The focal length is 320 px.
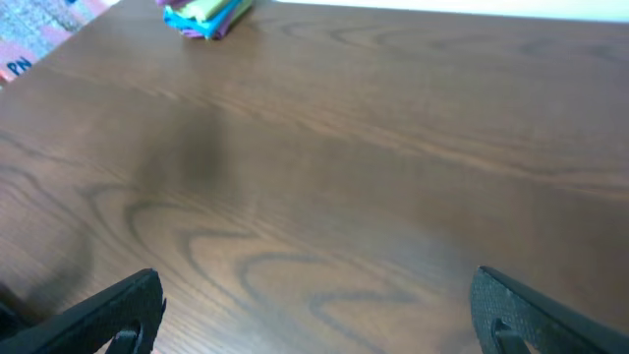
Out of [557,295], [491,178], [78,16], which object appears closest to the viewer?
[557,295]

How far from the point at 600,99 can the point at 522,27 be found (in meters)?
0.189

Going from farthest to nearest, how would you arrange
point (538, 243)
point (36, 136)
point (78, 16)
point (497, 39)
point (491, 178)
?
point (78, 16), point (36, 136), point (497, 39), point (491, 178), point (538, 243)

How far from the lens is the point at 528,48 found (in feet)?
1.645

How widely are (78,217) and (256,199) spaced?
0.277 m

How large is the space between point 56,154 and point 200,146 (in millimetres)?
285

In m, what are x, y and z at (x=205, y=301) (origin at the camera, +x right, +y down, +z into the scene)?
(-0.121, 0.144, 0.364)

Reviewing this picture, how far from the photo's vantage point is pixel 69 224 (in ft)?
1.531

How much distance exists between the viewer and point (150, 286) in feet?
0.296

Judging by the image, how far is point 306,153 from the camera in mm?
460

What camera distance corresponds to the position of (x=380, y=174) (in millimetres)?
418

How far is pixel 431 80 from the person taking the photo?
1.638ft

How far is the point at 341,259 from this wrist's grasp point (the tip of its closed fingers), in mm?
277

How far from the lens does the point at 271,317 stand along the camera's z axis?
1.119 feet

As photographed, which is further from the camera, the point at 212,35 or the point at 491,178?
the point at 212,35

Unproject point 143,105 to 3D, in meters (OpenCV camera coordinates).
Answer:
(-0.317, -0.132, 0.599)

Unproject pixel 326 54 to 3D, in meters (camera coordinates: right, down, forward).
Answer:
(0.028, -0.223, 0.587)

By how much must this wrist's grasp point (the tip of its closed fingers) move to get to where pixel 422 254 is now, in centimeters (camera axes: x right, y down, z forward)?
(12.2, 5.2, 25.5)

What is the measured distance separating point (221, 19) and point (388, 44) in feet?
1.158

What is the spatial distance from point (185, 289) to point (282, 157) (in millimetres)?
213

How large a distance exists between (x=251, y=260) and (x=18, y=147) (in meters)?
0.549

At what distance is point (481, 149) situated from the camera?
0.412 m

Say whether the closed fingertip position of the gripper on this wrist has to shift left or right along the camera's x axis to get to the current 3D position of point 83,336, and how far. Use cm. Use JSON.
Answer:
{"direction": "left", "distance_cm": 4.6}

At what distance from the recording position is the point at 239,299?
1.177 ft

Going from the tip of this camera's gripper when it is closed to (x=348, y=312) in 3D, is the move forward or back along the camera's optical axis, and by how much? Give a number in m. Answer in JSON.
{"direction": "forward", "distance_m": 0.235}

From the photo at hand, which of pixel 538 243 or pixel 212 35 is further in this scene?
pixel 212 35
